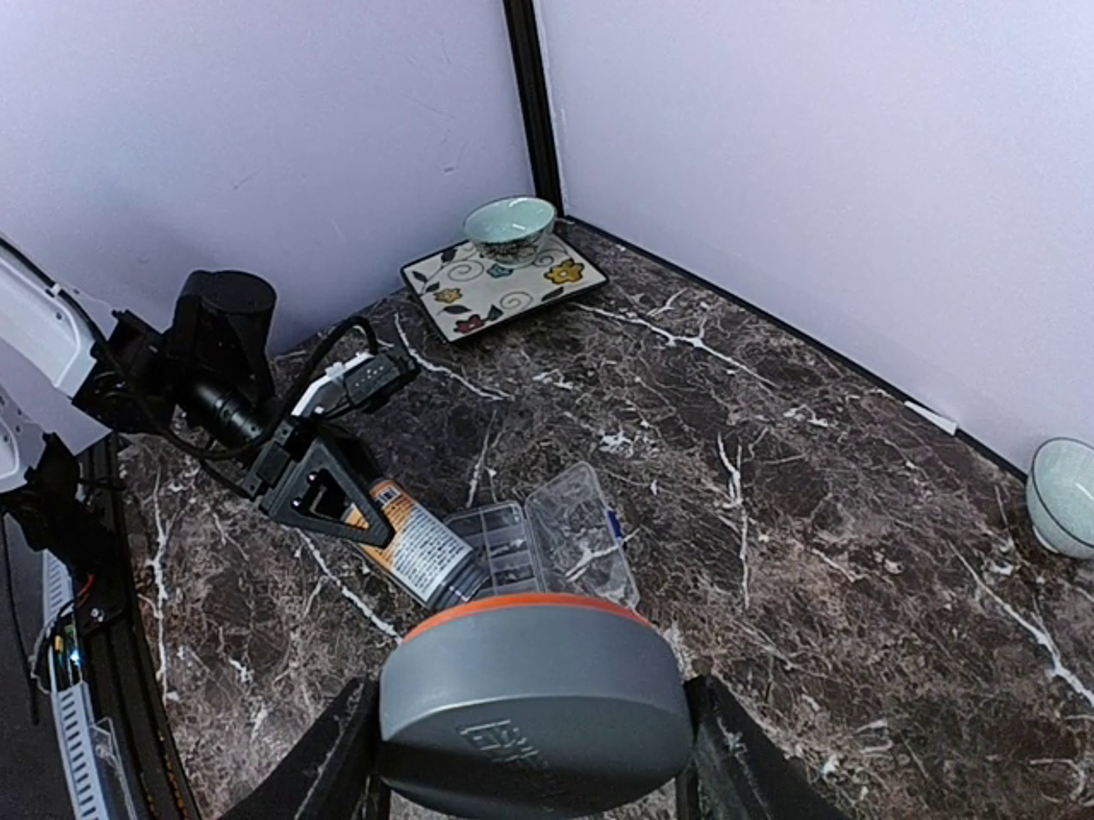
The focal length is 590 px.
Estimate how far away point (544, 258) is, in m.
0.74
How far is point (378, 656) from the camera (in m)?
0.40
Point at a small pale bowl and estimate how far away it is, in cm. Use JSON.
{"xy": [506, 229], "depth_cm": 74.4}
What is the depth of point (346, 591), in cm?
44.5
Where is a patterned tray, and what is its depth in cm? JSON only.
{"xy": [469, 294], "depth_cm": 70.7}
